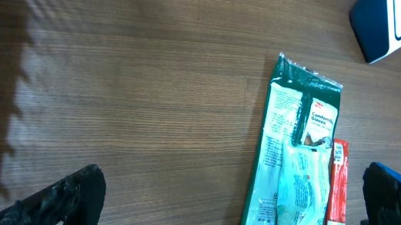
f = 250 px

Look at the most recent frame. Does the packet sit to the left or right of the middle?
right
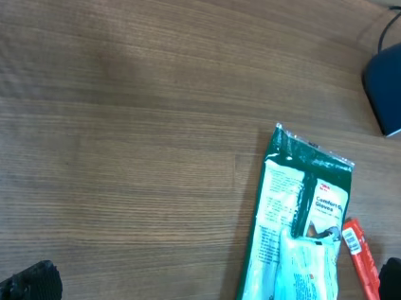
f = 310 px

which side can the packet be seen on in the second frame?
right
